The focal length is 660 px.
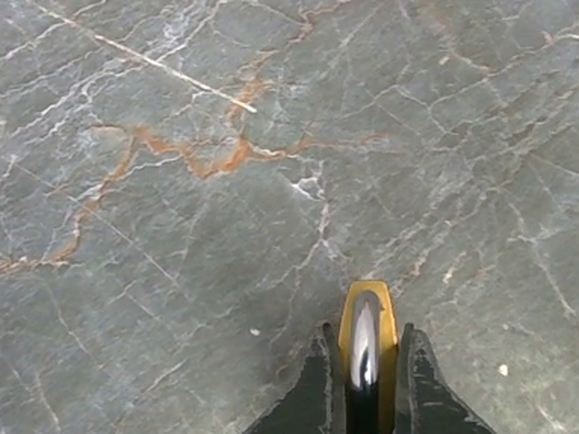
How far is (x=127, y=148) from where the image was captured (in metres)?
0.18

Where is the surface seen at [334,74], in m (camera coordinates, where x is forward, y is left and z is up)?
(0.176, -0.013, 0.037)

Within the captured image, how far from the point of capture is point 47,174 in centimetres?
17.7

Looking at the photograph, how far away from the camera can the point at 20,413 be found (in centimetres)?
16.5

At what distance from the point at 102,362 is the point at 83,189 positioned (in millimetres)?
44

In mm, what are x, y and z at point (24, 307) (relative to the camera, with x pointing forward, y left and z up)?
(170, 64, -23)

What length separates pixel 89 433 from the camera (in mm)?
162

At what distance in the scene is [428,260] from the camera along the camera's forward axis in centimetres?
16.4

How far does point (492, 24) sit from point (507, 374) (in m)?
0.09

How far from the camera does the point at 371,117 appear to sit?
17.3 centimetres

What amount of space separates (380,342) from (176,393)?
6.2cm

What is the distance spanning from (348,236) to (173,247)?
44 millimetres

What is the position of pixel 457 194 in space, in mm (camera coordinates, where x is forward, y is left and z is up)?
(167, -44, 6)

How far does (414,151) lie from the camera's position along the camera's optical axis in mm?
170

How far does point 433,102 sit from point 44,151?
0.10 metres

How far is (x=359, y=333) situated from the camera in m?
0.12

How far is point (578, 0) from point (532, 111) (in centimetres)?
3.5

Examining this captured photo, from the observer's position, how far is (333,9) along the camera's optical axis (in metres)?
0.18
